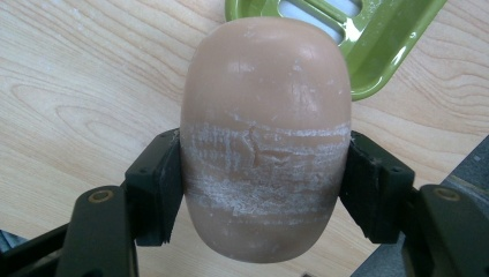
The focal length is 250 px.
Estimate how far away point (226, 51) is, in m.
0.067
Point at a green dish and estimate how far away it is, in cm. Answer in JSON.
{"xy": [369, 52], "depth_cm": 14.9}
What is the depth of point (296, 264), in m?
0.221
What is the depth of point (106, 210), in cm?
6.1
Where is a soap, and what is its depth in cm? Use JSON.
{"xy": [265, 139], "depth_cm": 6.8}
